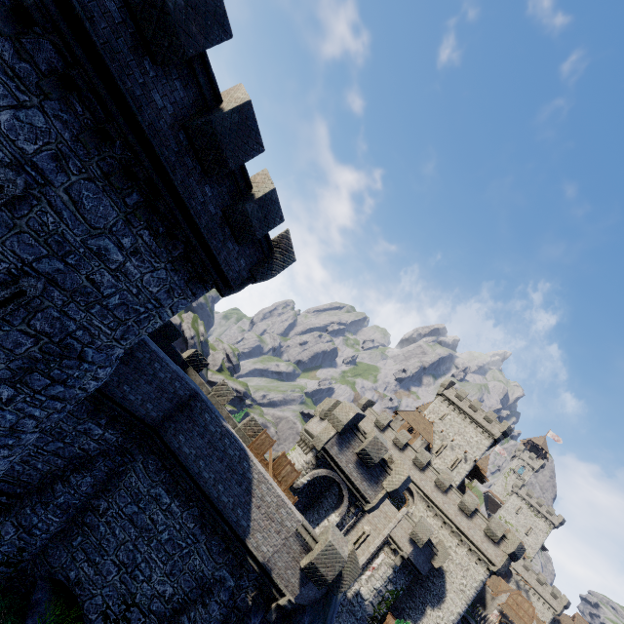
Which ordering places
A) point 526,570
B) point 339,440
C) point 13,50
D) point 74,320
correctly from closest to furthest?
point 13,50 < point 74,320 < point 339,440 < point 526,570

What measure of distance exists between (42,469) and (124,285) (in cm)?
1022

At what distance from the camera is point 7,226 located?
6.98m

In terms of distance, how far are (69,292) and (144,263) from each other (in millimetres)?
2049

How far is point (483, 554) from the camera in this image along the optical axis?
102 ft

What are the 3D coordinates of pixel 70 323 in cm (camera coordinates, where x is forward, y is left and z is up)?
(909, 703, -33)

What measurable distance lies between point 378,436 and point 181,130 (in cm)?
2021

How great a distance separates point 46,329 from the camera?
8.74 metres

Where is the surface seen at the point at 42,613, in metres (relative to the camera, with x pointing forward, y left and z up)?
(12.56, 10.85, -12.15)

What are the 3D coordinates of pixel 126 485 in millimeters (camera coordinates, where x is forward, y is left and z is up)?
(14922, 8883, -8277)

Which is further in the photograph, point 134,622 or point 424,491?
point 424,491

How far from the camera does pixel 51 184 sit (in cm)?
707

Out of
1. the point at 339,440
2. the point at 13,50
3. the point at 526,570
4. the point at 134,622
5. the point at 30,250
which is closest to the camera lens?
the point at 13,50

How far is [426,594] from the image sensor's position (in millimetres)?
30422

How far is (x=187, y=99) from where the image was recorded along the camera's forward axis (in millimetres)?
7457

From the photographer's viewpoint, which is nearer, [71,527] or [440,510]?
[71,527]

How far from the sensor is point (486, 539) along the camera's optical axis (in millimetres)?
31766

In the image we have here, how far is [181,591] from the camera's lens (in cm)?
1445

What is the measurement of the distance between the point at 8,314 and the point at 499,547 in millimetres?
42451

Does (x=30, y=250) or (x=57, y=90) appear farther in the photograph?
(x=30, y=250)

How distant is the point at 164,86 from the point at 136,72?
0.59 meters

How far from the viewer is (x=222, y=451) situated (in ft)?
51.1

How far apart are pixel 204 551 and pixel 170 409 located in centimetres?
691
